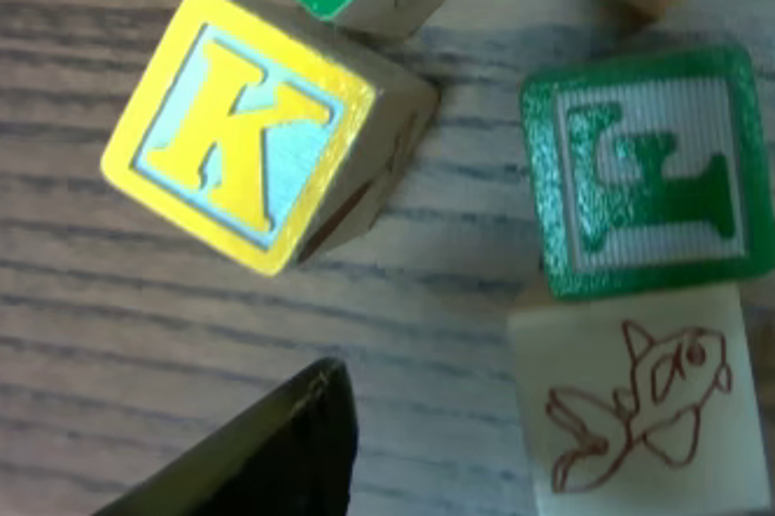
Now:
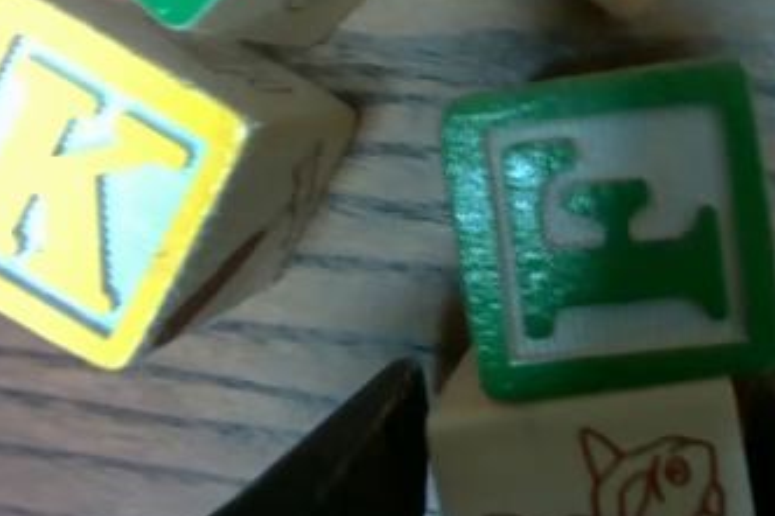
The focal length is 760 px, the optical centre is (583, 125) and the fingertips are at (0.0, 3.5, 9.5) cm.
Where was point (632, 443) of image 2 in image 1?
[662, 332]
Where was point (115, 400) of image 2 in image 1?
[238, 325]
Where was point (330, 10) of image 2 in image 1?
[421, 9]
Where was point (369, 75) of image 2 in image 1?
[449, 62]
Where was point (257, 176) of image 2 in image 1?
[376, 133]
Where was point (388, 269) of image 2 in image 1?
[462, 219]
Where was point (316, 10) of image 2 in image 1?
[412, 9]
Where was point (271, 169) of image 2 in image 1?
[384, 129]
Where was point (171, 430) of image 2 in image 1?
[282, 351]
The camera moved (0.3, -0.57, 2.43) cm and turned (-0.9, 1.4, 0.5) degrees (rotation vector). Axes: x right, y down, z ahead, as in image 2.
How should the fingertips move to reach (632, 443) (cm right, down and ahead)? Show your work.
Match in image 1: (662, 332)
Lens distortion: small
With the camera's turn undone = (662, 332) rotated by (0.9, -1.4, -0.5) degrees = (645, 318)
Shift in y = 318 - 443 = -125 px
Pixels from centre = 318 - 125 = 193 px
Depth = (focal length · move down - pixels from centre · move ahead) / shift = (760 · (-0.57) - 193 · 2.43) / (-125) = (-433.2 - 468.99) / (-125) = -902.19 / (-125) = 7.2 cm
Right of the camera = (x - centre x) · depth / focal length = (632 - 583) · 7.2 / 760 = 0.5 cm
Down from the camera = (y - centre y) · depth / focal length = (443 - 125) · 7.2 / 760 = 3.0 cm
Offset = (right, down, depth) - fingertips = (0.5, 3.0, 7.2) - (0.0, 3.5, 9.5) = (0.5, -0.5, -2.3) cm
Between the fingers? maybe
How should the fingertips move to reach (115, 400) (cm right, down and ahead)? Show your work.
Match in image 1: (238, 325)
Lens distortion: small
With the camera's turn undone = (238, 325) rotated by (0.9, -1.4, -0.5) degrees = (219, 318)
Shift in x = 219 - 115 = 104 px
Pixels from centre = 219 - 583 = -364 px
Depth = (focal length · move right - pixels from centre · move ahead) / shift = (760 · 0.3 - (-364) · 2.43) / 104 = (228 - (-884.52)) / 104 = 1112.52 / 104 = 10.7 cm
Right of the camera = (x - centre x) · depth / focal length = (115 - 583) · 10.7 / 760 = -6.6 cm
Down from the camera = (y - centre y) · depth / focal length = (400 - 125) · 10.7 / 760 = 3.9 cm
Offset = (right, down, depth) - fingertips = (-6.6, 3.9, 10.7) - (0.0, 3.5, 9.5) = (-6.6, 0.4, 1.2) cm
Between the fingers? no
